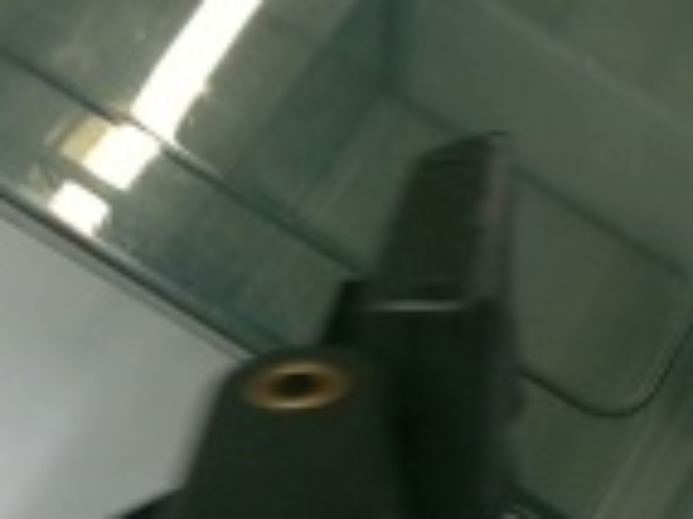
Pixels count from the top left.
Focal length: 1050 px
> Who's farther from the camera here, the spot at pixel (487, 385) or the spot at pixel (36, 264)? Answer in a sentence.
The spot at pixel (36, 264) is the more distant one.
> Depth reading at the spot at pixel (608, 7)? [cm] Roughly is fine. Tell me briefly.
Estimated at 17 cm.
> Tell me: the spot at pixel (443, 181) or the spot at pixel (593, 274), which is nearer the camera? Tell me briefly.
The spot at pixel (443, 181), by the look of it.
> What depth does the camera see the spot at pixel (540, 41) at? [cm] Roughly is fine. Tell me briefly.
17 cm or so.
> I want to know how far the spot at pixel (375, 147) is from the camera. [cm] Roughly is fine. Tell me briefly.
Close to 16 cm.
